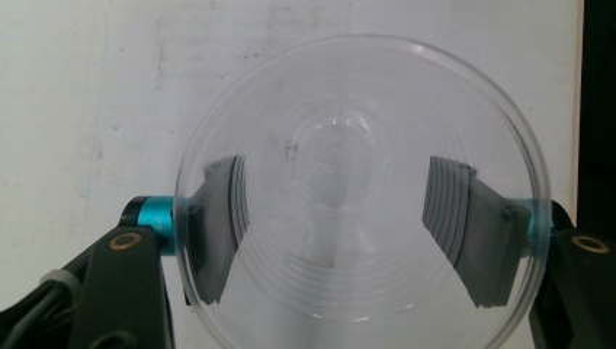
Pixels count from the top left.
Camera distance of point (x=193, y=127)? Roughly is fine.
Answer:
20 cm
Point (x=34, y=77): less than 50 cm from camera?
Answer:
yes
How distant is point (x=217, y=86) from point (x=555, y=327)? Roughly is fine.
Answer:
19 cm
